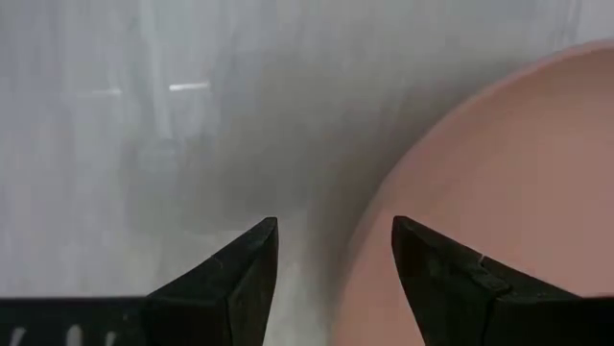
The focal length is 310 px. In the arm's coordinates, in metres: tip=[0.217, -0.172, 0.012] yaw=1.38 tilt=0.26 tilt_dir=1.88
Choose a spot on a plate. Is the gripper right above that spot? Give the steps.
Plate: at (499, 183)
Spot straight below the gripper: (324, 213)
Error right in the image ≈ 0.079 m
Error up in the image ≈ 0.010 m
Image right, in the arm's axes = (cos(yaw), sin(yaw)) = (cos(1.38), sin(1.38)) = (0.190, 0.982)
Image up, in the arm's axes = (-sin(yaw), cos(yaw)) = (-0.982, 0.190)
Move = error right × image right + error up × image up = 0.079 × (0.190, 0.982) + 0.010 × (-0.982, 0.190) = (0.005, 0.079) m
Target = tip + move = (0.217, -0.172) + (0.005, 0.079) = (0.222, -0.093) m
Distance to move = √(0.005² + 0.079²) = 0.079 m
Lined up (within 0.02 m)? 0.079 ≥ 0.02, so no
